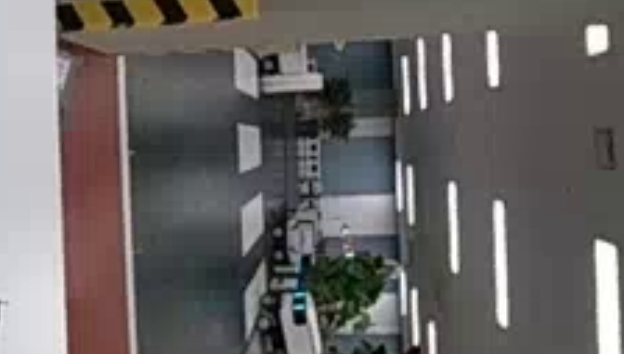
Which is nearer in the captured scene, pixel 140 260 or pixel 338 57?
pixel 140 260

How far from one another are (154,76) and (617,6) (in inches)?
98.09

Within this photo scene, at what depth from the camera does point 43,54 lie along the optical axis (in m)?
0.443

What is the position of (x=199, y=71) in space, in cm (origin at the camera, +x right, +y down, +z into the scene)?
(-93.1, -87.1, 485.8)

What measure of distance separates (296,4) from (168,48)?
0.861 metres

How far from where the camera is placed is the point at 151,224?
3561 mm

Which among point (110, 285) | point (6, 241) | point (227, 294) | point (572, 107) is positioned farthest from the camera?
point (227, 294)

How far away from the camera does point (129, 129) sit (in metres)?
3.193

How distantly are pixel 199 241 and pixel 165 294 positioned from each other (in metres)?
0.946

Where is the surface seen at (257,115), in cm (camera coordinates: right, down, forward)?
(-75.7, -84.3, 822.1)

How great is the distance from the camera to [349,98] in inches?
467.79

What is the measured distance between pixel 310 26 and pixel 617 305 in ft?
8.958

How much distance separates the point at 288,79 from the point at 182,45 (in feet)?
21.883

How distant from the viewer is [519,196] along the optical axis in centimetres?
574.0

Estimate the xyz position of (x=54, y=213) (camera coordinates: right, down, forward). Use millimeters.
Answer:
(-206, 29, 464)

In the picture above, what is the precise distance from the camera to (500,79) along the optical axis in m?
6.135

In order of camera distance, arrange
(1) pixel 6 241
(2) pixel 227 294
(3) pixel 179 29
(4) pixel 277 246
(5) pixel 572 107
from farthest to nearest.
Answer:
(4) pixel 277 246, (2) pixel 227 294, (5) pixel 572 107, (3) pixel 179 29, (1) pixel 6 241

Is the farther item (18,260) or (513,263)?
(513,263)

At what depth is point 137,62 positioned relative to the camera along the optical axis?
3.334 meters

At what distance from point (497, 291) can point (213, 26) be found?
16.843ft

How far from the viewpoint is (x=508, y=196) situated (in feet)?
19.917

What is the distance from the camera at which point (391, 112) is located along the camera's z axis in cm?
1189.5

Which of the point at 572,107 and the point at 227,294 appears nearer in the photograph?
the point at 572,107
